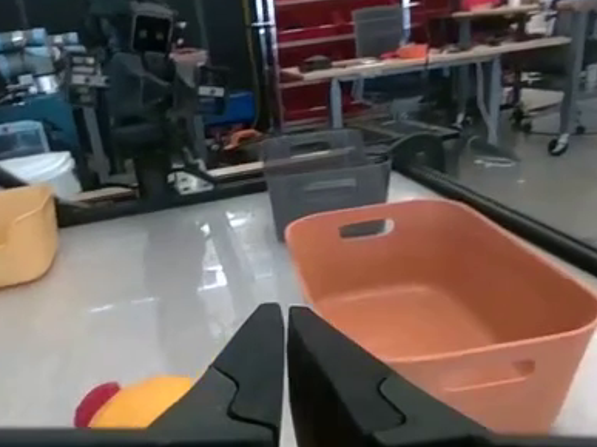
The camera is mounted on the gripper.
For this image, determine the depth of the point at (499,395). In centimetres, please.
26 centimeters.
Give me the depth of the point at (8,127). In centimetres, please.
223 centimeters.
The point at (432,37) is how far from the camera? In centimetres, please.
374 centimeters.
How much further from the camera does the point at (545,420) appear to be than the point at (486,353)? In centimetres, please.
4 centimeters.
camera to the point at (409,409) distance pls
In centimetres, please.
6 centimeters.
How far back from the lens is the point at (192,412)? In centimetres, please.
6 centimeters.
